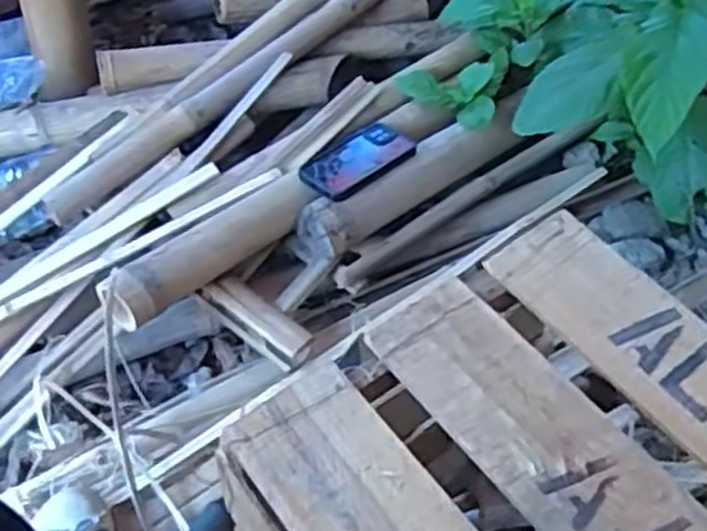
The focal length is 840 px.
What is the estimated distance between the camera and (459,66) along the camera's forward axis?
131.3 cm

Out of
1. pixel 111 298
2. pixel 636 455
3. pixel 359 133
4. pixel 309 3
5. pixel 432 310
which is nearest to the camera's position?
pixel 636 455

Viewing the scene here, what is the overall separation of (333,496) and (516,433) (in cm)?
13.1

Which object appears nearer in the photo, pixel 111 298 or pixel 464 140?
pixel 111 298

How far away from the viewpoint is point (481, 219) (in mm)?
1209

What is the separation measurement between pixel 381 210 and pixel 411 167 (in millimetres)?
80

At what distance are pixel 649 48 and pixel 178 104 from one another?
2.148 ft

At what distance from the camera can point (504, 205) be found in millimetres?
1232

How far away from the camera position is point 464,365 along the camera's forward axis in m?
0.63

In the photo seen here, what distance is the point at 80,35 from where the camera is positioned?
148.1 cm

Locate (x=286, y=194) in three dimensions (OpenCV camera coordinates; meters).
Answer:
(-0.089, -0.096, 1.093)

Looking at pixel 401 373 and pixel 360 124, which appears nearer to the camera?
pixel 401 373

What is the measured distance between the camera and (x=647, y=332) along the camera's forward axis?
640mm

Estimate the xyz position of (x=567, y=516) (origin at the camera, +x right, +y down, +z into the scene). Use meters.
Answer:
(0.136, 0.156, 0.554)

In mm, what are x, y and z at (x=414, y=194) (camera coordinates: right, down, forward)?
(84, -100, 1145)

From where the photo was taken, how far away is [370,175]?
1.10 m

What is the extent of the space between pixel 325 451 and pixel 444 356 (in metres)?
0.11

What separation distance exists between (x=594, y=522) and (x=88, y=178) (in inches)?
33.78

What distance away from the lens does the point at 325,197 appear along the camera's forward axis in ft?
3.53

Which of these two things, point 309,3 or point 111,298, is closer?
point 111,298

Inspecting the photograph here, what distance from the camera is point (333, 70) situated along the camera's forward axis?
1.30m

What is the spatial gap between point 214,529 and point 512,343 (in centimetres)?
42.9

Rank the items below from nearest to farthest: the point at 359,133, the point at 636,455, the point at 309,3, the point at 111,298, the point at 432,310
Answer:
the point at 636,455, the point at 432,310, the point at 111,298, the point at 359,133, the point at 309,3
